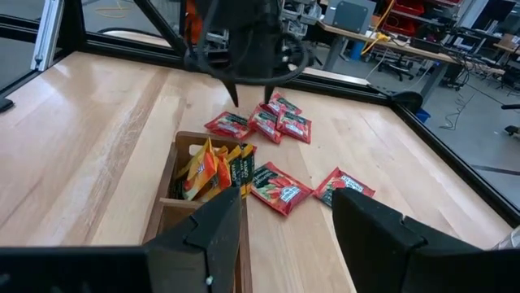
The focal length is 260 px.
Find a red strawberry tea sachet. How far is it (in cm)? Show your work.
Location: (262, 120)
Opposite edges: (252, 115), (280, 132)
Size in the image = sqrt((280 - 252)^2 + (132 - 115)^2) = 33 px
Physical size ≈ 5.6 cm
Depth = focal length * physical size / size in the image = 260 * 5.6 / 33 = 44.1 cm
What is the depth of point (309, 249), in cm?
27.3
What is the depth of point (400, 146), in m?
0.507
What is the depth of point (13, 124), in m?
0.316
